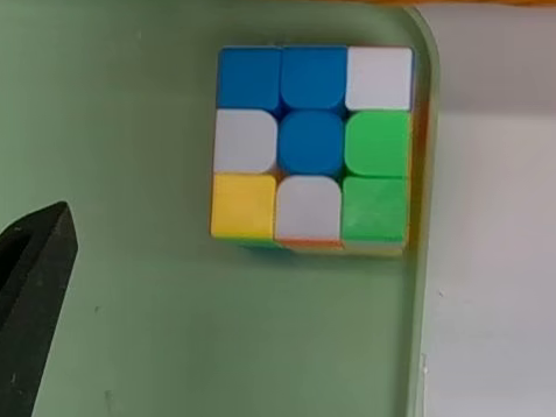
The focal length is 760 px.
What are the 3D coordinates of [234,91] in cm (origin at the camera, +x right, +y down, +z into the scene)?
(-1.2, -3.3, 22.2)

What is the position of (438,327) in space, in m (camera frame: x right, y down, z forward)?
(0.057, 0.042, 0.263)

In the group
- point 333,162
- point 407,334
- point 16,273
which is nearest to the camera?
point 16,273

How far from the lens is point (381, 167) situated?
212mm

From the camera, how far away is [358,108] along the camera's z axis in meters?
0.216

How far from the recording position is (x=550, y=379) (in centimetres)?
25.5

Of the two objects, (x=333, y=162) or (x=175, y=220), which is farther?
(x=175, y=220)

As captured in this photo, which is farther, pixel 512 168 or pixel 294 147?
pixel 512 168

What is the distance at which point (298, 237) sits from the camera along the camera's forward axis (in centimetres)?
21.3

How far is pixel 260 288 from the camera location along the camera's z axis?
0.273m

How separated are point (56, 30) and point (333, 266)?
14.0cm

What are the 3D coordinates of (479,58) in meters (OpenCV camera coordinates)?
(0.073, -0.054, 0.279)

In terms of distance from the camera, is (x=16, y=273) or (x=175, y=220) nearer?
(x=16, y=273)

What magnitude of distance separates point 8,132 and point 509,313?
0.649 ft

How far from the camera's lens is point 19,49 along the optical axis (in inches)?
11.83

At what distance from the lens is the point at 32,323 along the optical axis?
0.351ft

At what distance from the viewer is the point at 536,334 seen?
0.849 ft

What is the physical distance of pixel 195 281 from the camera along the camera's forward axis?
0.906ft

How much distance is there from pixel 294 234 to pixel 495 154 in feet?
0.320

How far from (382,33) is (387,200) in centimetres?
9.3

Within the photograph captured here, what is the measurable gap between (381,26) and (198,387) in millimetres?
146

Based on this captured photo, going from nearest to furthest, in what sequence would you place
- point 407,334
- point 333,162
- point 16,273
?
point 16,273 → point 333,162 → point 407,334

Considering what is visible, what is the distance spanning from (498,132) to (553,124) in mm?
19
